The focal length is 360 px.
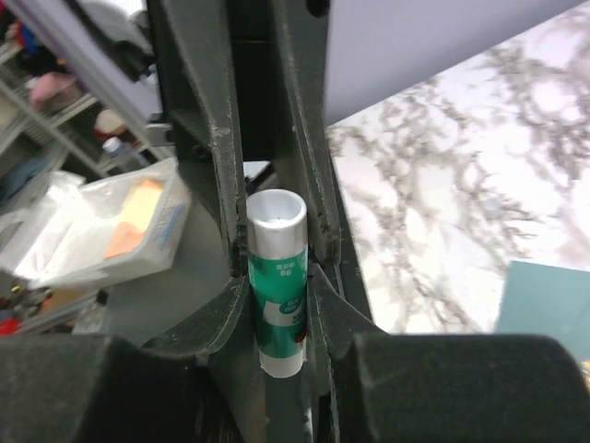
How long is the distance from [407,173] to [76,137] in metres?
2.480

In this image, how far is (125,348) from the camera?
0.130 feet

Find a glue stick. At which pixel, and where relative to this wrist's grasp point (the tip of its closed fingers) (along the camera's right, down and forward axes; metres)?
[275, 232], offset (0.000, -0.017, -0.049)

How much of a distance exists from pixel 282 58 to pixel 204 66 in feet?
0.077

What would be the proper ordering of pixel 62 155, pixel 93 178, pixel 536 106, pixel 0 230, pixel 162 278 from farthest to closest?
pixel 93 178 → pixel 62 155 → pixel 0 230 → pixel 162 278 → pixel 536 106

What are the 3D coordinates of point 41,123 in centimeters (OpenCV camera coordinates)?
(-154.0, -60.3, 215.5)

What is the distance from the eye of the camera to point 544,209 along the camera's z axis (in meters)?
0.445

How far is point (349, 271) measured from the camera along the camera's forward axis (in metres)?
0.530

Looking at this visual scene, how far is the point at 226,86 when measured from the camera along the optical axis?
0.334ft

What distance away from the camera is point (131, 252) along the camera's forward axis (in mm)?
647

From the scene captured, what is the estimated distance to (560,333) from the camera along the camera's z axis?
1.184 ft

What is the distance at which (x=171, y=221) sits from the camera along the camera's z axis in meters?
0.739

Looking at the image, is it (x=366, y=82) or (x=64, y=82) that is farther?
(x=64, y=82)

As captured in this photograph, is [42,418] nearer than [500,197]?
Yes

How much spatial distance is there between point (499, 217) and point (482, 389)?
0.502m

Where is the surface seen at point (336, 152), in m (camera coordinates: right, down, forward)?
(0.077, -0.139, 0.711)

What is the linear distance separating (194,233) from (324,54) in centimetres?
70.4

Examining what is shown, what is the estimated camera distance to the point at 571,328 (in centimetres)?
35.9
